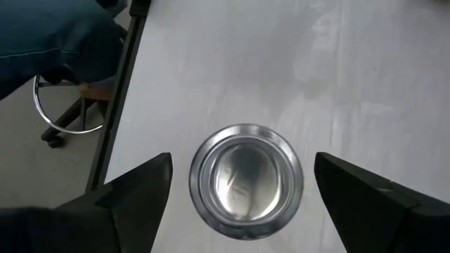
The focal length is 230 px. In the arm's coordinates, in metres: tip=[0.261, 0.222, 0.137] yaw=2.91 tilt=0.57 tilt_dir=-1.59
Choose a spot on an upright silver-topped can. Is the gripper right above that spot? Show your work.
Upright silver-topped can: at (246, 179)
Spot straight below the gripper: (247, 165)
Error right in the picture ≈ 0.000 m
Error up in the picture ≈ -0.007 m
Picture right, in the arm's axes = (cos(yaw), sin(yaw)) = (cos(2.91), sin(2.91)) = (-0.973, 0.230)
Picture up, in the arm's axes = (-sin(yaw), cos(yaw)) = (-0.230, -0.973)
Move = error right × picture right + error up × picture up = 0.000 × (-0.973, 0.230) + (-0.007) × (-0.230, -0.973) = (0.002, 0.007) m
New position = tip + move = (0.261, 0.222) + (0.002, 0.007) = (0.263, 0.229) m
Distance to move = √(0.002² + 0.007²) = 0.007 m
Lined up (within 0.02 m)? 0.007 < 0.02, so yes
